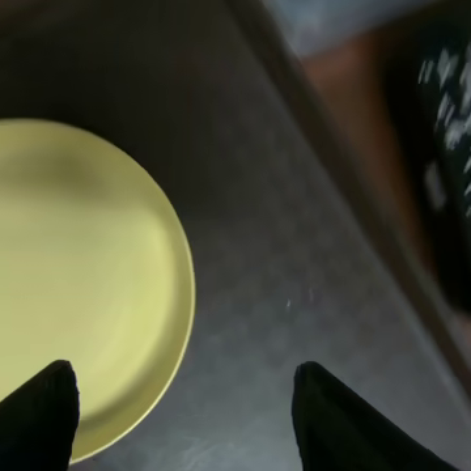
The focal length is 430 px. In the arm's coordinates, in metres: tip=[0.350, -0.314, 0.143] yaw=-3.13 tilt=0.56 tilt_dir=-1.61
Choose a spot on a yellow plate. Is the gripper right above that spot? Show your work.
Yellow plate: pixel (17, 266)
Where the gripper would land: (170, 322)
Offset right in the picture ≈ -0.089 m
Offset up in the picture ≈ 0.030 m
Picture right, in the arm's axes = (cos(yaw), sin(yaw)) = (cos(-3.13), sin(-3.13)) = (-1.000, -0.012)
Picture up, in the arm's axes = (-sin(yaw), cos(yaw)) = (0.012, -1.000)
Move = offset right · picture right + offset up · picture up = -0.089 · (-1.000, -0.012) + 0.030 · (0.012, -1.000) = (0.089, -0.029) m
Target = tip + move = (0.350, -0.314) + (0.089, -0.029) = (0.439, -0.343) m
Distance to move = √(0.089² + (-0.029)²) = 0.094 m
Lined up (within 0.02 m)? 0.094 ≥ 0.02, so no
